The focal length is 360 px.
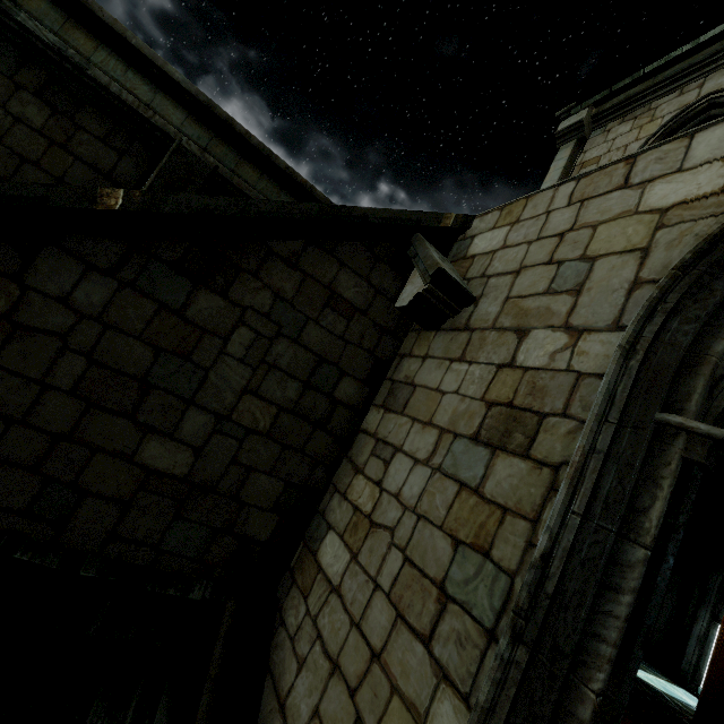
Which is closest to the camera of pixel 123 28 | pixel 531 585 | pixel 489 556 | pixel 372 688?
pixel 531 585

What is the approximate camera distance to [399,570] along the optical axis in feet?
9.61

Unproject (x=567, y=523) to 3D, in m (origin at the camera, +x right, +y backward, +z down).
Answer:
(1.21, -2.14, 0.95)

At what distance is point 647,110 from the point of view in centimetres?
662

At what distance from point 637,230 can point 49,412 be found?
16.4ft

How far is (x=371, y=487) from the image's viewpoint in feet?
12.3

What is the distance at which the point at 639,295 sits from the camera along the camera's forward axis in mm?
2496

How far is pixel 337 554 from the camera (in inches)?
143

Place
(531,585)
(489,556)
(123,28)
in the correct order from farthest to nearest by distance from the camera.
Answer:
1. (123,28)
2. (489,556)
3. (531,585)

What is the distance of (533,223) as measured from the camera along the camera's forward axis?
3818mm

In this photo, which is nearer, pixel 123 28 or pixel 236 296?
pixel 236 296

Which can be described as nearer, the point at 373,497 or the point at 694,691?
the point at 373,497

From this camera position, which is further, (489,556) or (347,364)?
(347,364)

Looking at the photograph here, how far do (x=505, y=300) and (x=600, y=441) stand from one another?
174 cm

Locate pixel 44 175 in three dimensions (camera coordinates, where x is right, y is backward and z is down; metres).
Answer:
(-4.31, -4.92, -2.53)

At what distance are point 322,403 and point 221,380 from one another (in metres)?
1.16

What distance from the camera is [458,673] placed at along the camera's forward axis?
220cm

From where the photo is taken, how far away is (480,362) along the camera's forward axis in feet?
11.2

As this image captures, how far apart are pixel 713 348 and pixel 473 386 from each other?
1607 millimetres

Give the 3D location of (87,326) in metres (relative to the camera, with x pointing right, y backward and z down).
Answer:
(-2.41, -3.19, -0.31)

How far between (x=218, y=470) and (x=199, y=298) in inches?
69.6

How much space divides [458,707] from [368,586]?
113cm

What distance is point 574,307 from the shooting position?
9.46ft
